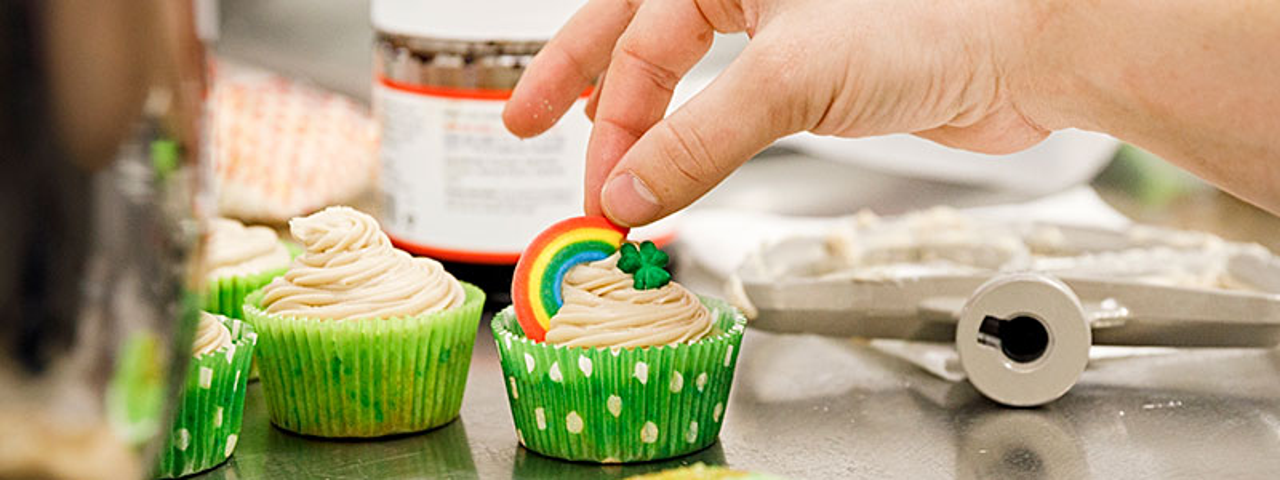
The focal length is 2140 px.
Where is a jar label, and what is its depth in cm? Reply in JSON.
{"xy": [472, 173], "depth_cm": 73.5}
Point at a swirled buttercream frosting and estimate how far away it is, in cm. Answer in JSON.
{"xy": [357, 274], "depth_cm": 63.2}
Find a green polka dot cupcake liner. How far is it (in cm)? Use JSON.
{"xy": [618, 394], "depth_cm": 59.6}
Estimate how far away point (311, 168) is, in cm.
84.7
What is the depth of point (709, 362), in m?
0.60
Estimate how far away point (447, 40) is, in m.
0.73
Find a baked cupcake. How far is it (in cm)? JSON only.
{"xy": [612, 349], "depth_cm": 59.3}
